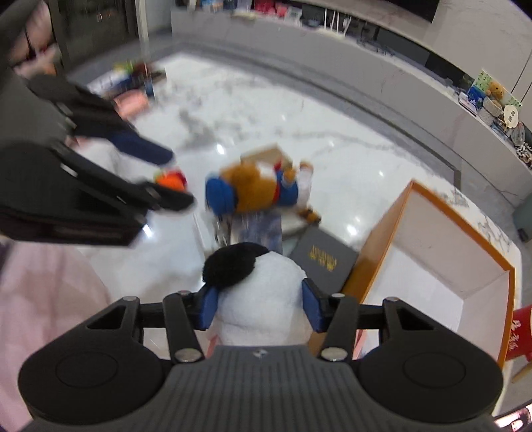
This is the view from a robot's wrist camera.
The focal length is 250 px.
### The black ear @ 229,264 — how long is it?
approximately 33 mm

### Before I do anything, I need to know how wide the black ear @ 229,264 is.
approximately 19 mm

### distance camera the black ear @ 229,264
approximately 119 mm

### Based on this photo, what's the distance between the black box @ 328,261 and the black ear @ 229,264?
approximately 185 mm

